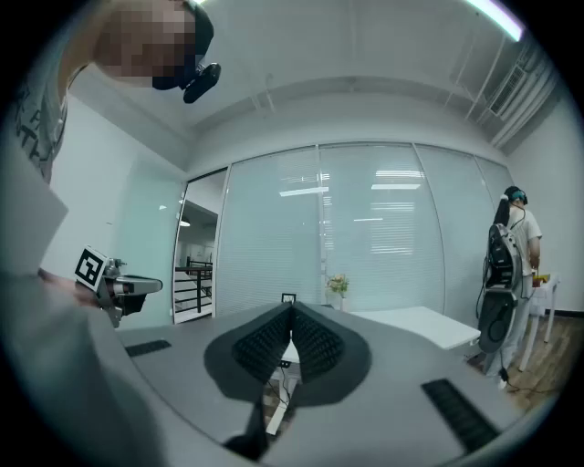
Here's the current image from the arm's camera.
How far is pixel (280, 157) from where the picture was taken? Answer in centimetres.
142.8 centimetres

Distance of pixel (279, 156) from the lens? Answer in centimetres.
143.5 centimetres

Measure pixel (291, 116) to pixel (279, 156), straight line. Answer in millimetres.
744 millimetres

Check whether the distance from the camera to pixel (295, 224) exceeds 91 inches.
no

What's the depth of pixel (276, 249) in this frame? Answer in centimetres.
120.1 centimetres

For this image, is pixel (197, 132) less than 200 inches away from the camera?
yes

